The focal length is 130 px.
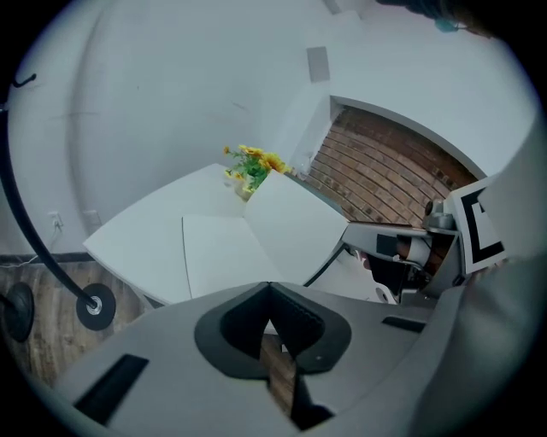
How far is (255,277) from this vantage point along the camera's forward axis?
0.201 metres

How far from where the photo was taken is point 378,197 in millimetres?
608

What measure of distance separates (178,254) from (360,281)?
1.514 feet

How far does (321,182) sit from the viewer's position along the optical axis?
0.850m

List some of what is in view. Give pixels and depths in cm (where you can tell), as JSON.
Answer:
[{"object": "white notebook", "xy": [213, 255], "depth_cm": 20.0}, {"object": "white table", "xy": [138, 238]}]

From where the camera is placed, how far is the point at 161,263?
0.146m

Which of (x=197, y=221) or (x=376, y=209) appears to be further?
(x=376, y=209)

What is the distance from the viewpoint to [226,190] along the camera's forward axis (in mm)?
404

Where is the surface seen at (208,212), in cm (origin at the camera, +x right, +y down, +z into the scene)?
(-14.8, -1.0, 28.5)

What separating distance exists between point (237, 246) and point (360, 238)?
0.204 m

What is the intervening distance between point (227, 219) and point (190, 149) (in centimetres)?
52.4

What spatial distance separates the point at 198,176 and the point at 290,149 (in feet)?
1.971

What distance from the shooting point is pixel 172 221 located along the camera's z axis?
213mm

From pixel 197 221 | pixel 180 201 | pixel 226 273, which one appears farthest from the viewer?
pixel 180 201

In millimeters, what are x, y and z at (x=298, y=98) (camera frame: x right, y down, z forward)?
(169, -751, 642)

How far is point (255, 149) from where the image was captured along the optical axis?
39.3 centimetres

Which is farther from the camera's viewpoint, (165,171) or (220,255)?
(165,171)

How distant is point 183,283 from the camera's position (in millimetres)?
142
